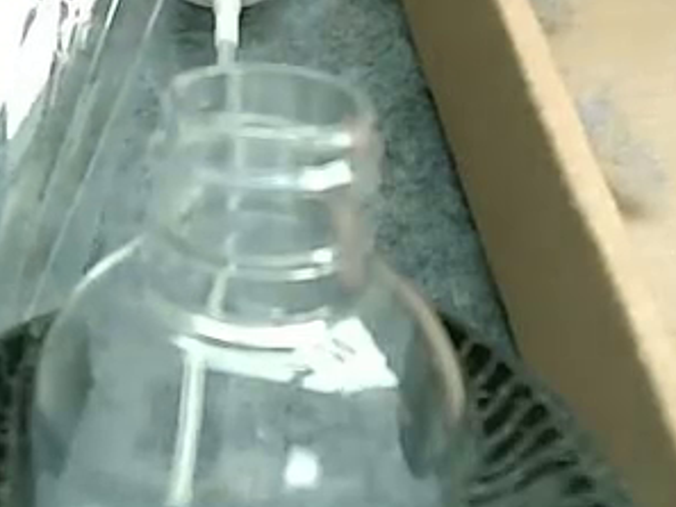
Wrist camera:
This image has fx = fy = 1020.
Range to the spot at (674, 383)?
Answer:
The spot at (674, 383) sits about 5.5 in away.
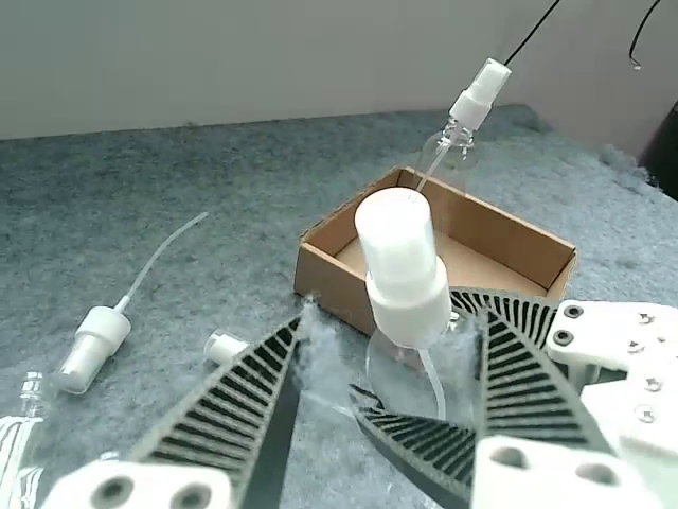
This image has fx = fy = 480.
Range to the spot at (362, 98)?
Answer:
The spot at (362, 98) sits about 22.3 in away.
